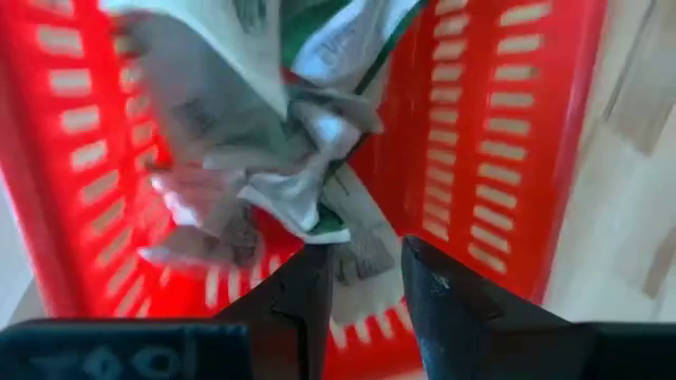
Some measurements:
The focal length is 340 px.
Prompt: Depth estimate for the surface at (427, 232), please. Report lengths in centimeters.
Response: About 13.2 cm.

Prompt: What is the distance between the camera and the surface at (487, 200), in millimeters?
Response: About 107 mm from the camera.

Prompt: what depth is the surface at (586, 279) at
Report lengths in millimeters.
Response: Around 173 mm.

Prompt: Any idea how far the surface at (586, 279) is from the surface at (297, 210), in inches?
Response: Around 6.4 in, point to point.

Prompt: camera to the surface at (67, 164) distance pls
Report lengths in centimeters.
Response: That's 6.9 cm.

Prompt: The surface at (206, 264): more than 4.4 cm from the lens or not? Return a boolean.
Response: true

